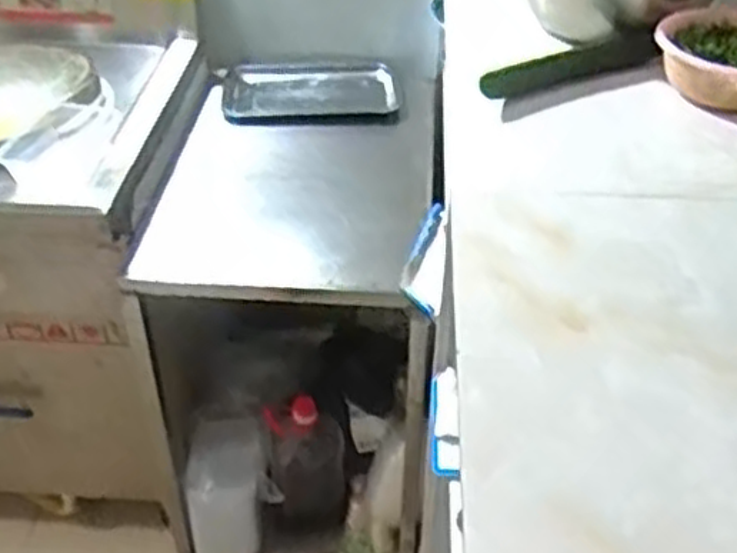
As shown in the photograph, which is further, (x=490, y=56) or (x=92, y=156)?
(x=92, y=156)

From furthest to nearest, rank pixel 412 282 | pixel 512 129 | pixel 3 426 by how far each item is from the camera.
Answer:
pixel 3 426, pixel 412 282, pixel 512 129

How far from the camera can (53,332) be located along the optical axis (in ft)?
4.17

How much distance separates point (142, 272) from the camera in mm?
1156

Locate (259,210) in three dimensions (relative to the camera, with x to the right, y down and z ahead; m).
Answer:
(-0.149, -0.090, 1.231)

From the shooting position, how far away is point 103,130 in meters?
1.29

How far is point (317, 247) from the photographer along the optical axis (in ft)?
3.94

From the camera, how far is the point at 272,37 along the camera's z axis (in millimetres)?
1698

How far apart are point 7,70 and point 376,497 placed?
2.818 ft

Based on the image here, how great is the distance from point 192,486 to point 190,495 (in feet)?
0.05

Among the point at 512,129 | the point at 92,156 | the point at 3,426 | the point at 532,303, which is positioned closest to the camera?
the point at 532,303

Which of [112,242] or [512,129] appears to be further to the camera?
[112,242]

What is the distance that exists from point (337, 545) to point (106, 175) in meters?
0.74

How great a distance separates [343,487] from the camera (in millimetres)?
1484

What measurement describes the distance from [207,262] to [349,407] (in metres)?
0.49

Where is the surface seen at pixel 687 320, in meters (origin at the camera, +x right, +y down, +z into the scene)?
(0.257, 0.036, 0.716)

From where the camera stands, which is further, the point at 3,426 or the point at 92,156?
the point at 3,426

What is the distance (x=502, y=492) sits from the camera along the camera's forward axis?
0.58 metres

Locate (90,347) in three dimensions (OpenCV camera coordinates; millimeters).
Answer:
(-396, 102, 1290)

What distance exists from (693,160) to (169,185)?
2.394 ft

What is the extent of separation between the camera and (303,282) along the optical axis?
1.14m

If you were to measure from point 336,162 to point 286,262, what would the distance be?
228 millimetres

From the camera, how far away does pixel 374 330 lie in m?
1.65
